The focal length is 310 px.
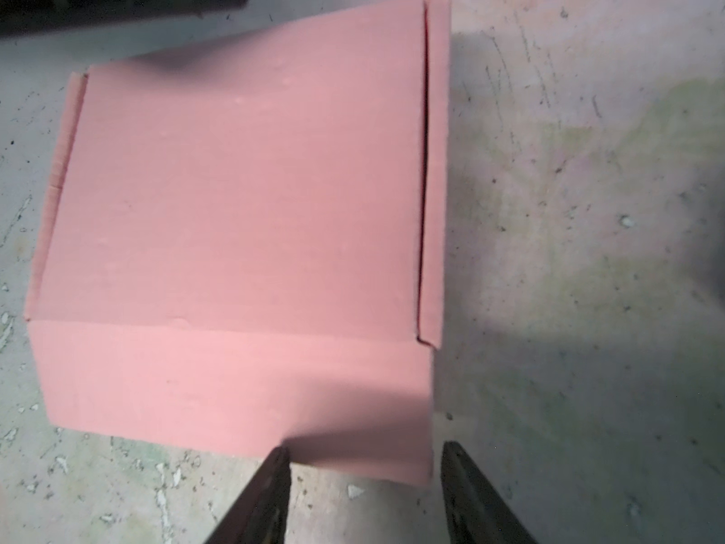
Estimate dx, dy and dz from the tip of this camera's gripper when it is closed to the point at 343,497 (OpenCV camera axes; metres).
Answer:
(-0.006, 0.027, 0.022)

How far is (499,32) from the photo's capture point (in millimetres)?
140

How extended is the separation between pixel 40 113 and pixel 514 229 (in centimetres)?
29.9

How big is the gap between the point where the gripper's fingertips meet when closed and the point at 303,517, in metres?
0.048

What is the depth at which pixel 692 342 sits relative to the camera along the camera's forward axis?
0.100 m

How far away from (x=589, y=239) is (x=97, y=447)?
23.4 cm

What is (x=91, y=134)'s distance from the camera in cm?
12.2

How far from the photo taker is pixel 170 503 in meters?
0.131

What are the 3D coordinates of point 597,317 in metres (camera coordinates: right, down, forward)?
(0.083, 0.015, 0.108)

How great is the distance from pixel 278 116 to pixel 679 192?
14.2 centimetres

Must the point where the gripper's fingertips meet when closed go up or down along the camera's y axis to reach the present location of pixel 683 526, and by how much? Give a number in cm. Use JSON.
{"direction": "down", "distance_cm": 1.9}

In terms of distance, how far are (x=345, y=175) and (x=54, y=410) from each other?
14.3 cm

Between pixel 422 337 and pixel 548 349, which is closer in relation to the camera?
pixel 422 337

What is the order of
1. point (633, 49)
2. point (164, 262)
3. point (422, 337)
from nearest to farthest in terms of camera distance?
1. point (422, 337)
2. point (164, 262)
3. point (633, 49)

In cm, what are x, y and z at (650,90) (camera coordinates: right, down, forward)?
(11.0, -6.5, 12.0)

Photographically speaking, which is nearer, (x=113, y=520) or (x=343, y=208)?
(x=343, y=208)

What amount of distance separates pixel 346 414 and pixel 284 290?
38 mm

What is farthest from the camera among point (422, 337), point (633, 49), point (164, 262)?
point (633, 49)

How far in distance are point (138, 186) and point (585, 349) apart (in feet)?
0.550

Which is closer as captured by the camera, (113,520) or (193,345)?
(193,345)

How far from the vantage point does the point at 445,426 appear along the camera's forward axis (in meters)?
0.112

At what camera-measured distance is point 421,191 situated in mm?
87

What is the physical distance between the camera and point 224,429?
98mm

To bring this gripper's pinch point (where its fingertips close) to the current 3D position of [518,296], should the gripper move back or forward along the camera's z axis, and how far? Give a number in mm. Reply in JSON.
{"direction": "forward", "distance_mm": 23}

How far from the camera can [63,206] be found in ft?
0.387

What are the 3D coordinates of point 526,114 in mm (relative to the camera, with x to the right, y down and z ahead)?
(68, -61, 129)

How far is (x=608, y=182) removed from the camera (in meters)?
0.117
